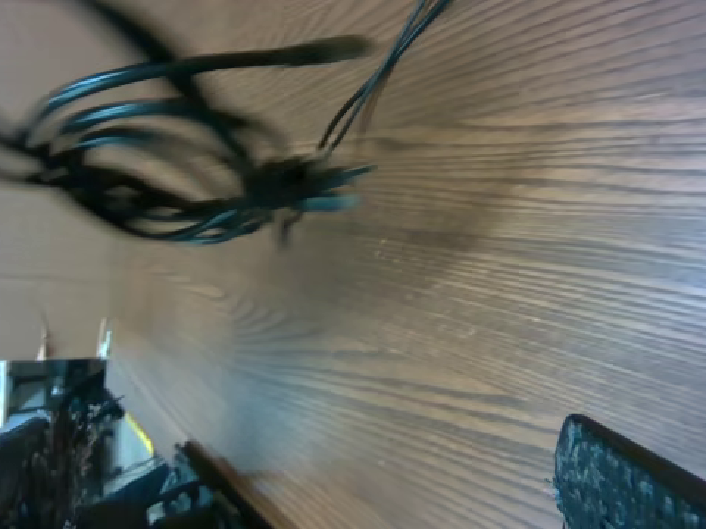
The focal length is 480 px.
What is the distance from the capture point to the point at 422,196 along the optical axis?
334 millimetres

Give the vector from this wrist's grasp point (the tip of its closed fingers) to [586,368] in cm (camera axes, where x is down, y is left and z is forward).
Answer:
(1.9, -12.5, 15.6)

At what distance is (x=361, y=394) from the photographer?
0.37 metres

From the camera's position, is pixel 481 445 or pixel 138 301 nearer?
pixel 481 445

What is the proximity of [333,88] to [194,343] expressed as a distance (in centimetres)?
36.5

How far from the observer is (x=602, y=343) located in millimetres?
245

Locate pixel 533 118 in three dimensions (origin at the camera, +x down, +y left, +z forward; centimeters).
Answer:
(-8.4, -10.3, 27.8)

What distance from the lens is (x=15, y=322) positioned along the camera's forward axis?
795 mm

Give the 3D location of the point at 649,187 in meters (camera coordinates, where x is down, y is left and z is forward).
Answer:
(-0.037, -0.141, 0.233)

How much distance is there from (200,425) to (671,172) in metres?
0.54

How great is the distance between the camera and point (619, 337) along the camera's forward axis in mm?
240

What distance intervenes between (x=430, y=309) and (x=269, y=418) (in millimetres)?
227

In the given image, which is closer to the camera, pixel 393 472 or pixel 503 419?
pixel 503 419

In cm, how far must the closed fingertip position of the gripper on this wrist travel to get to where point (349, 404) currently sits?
29.5

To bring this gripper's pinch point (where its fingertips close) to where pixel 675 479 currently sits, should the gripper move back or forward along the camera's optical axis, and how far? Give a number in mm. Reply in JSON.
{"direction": "back", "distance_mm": 26}

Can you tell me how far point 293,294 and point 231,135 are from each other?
293mm

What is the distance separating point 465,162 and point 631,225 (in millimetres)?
107

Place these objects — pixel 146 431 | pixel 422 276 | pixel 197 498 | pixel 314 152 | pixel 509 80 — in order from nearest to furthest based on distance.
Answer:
pixel 509 80 → pixel 422 276 → pixel 314 152 → pixel 197 498 → pixel 146 431

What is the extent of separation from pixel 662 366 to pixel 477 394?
0.10 m

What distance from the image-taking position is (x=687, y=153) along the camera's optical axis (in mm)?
223

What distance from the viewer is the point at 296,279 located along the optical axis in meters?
0.44

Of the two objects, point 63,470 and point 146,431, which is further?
point 146,431

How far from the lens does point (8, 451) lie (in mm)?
70

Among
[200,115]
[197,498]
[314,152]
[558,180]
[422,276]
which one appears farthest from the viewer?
[197,498]

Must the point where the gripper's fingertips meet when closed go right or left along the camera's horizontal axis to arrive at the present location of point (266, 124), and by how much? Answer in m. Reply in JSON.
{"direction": "left", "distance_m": 0.085}

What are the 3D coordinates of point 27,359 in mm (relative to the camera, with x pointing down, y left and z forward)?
(169, 580, 814)

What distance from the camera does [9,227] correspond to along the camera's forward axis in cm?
77.6
